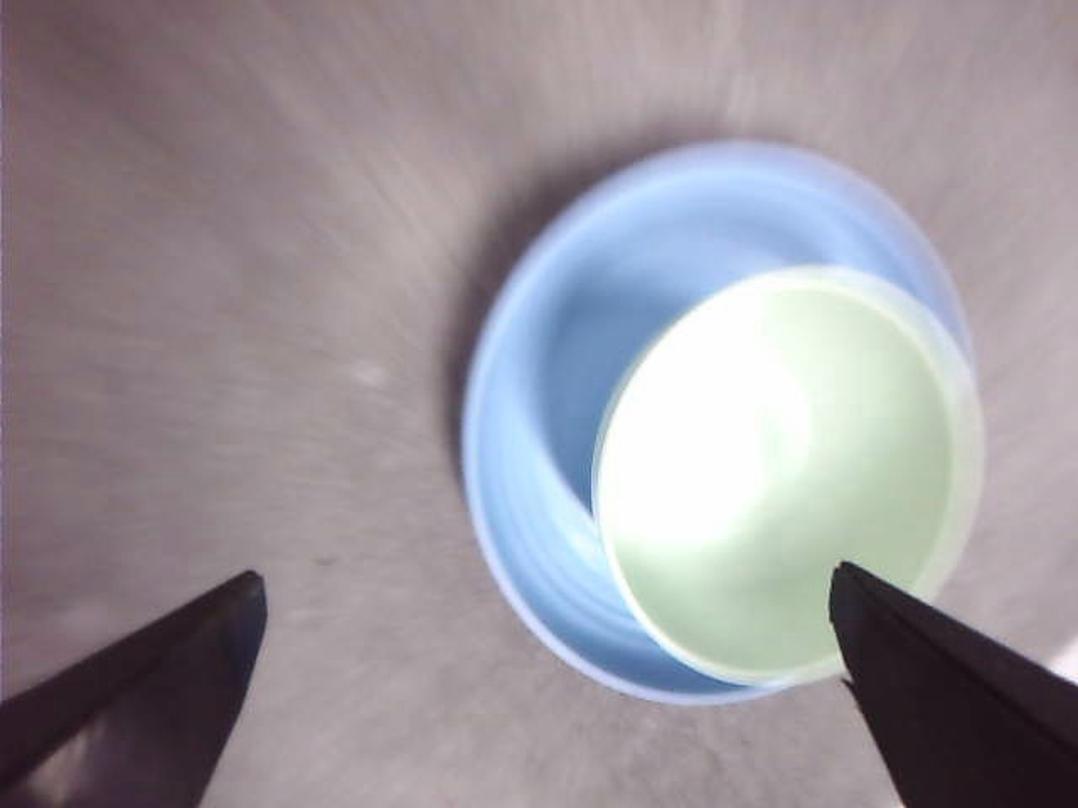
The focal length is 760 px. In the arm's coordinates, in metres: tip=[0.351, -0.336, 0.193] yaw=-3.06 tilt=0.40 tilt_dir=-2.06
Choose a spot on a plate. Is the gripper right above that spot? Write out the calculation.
Plate: at (556, 388)
Where the gripper would land: (465, 481)
Error right in the image ≈ 0.035 m
Error up in the image ≈ 0.031 m
Image right, in the arm's axes = (cos(yaw), sin(yaw)) = (cos(-3.06), sin(-3.06)) = (-0.997, -0.082)
Image up, in the arm's axes = (-sin(yaw), cos(yaw)) = (0.082, -0.997)
Move = error right × image right + error up × image up = 0.035 × (-0.997, -0.082) + 0.031 × (0.082, -0.997) = (-0.032, -0.034) m
New position = tip + move = (0.351, -0.336) + (-0.032, -0.034) = (0.319, -0.370) m
Distance to move = √((-0.032)² + (-0.034)²) = 0.047 m
Lined up (within 0.02 m)? 0.047 ≥ 0.02, so no
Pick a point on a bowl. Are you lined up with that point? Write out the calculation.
Bowl: at (785, 472)
Where the gripper would land: (465, 481)
Error right in the image ≈ 0.129 m
Error up in the image ≈ -0.004 m
Image right, in the arm's axes = (cos(yaw), sin(yaw)) = (cos(-3.06), sin(-3.06)) = (-0.997, -0.082)
Image up, in the arm's axes = (-sin(yaw), cos(yaw)) = (0.082, -0.997)
Move = error right × image right + error up × image up = 0.129 × (-0.997, -0.082) + (-0.004) × (0.082, -0.997) = (-0.129, -0.007) m
New position = tip + move = (0.351, -0.336) + (-0.129, -0.007) = (0.222, -0.343) m
Distance to move = √((-0.129)² + (-0.007)²) = 0.129 m
Lined up (within 0.02 m)? 0.129 ≥ 0.02, so no
